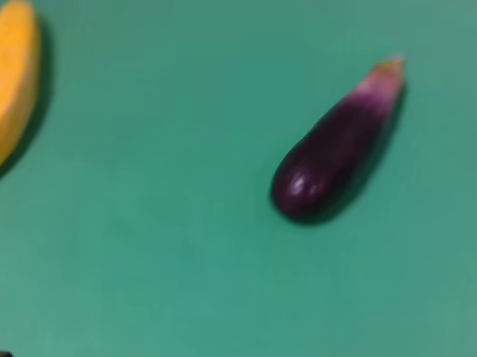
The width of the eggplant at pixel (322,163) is 4.0 centimeters.
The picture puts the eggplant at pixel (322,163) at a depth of 38.0 centimeters.
